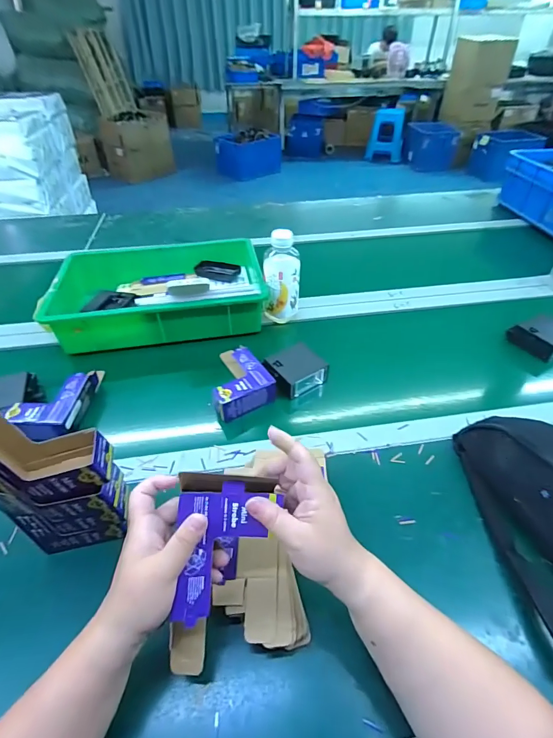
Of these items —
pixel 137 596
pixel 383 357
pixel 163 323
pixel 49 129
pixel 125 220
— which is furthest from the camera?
pixel 49 129

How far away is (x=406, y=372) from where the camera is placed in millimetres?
1338

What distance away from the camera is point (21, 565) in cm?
44.3

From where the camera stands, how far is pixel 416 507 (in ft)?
1.58

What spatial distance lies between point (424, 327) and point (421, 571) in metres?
0.97

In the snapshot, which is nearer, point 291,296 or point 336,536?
point 336,536

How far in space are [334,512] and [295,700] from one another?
188 millimetres

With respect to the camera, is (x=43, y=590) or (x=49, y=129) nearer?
(x=43, y=590)

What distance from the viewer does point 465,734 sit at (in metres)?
0.28

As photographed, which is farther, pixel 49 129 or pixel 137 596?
pixel 49 129

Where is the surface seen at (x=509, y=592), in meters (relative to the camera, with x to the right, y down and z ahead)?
(0.260, 0.249, 0.409)

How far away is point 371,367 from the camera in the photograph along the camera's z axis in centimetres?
139.0

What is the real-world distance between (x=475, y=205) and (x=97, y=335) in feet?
4.43

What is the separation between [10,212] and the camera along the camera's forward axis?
160.0cm

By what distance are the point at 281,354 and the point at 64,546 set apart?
41.4 centimetres

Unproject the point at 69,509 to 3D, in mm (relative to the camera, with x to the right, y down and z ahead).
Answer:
(-215, 146, 381)

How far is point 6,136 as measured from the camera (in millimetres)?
1498

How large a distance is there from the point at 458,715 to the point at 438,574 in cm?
15.6

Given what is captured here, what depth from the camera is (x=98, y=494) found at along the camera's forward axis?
1.227 feet

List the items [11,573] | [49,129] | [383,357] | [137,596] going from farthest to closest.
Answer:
[49,129], [383,357], [11,573], [137,596]

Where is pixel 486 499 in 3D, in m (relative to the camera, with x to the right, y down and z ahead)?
(0.278, 0.173, 0.485)

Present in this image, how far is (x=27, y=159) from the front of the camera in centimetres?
152.0

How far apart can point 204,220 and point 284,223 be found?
0.28m
